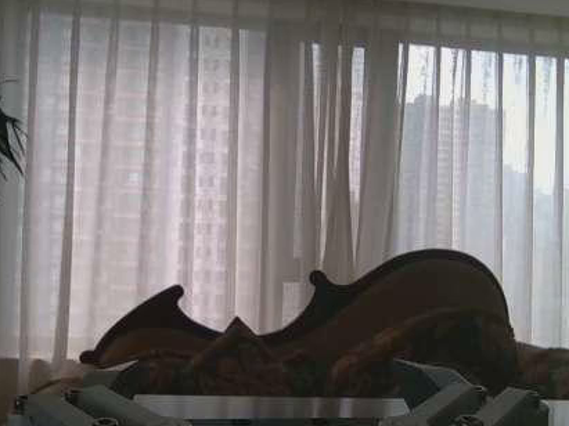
Prompt: Seen from the camera, which is farther off, the surface at column 456, row 360 or the surface at column 22, row 20?
Response: the surface at column 22, row 20

Prompt: What's the extra depth of the surface at column 274, row 252 beyond the surface at column 411, row 302?
Response: 0.59m

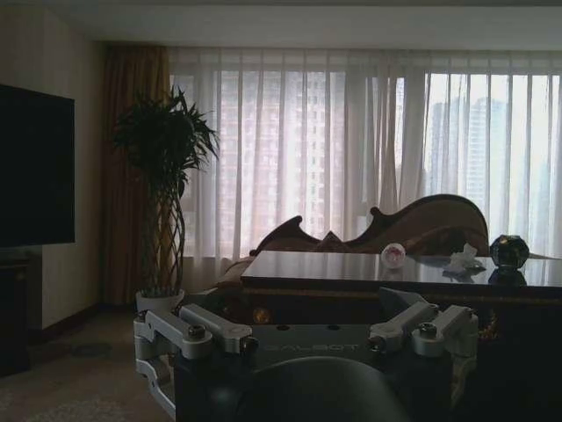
Prompt: Seen from the camera, which is farther off, the surface at column 80, row 359 or the surface at column 135, row 177?
Response: the surface at column 135, row 177

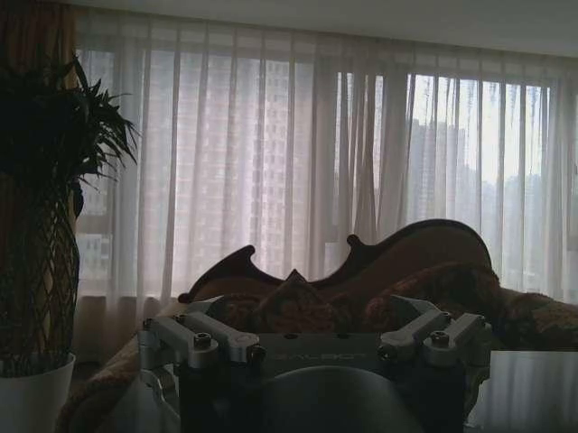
Prompt: Seen from the camera, which is farther off, the surface at column 48, row 271 or the surface at column 442, row 139?
Response: the surface at column 442, row 139

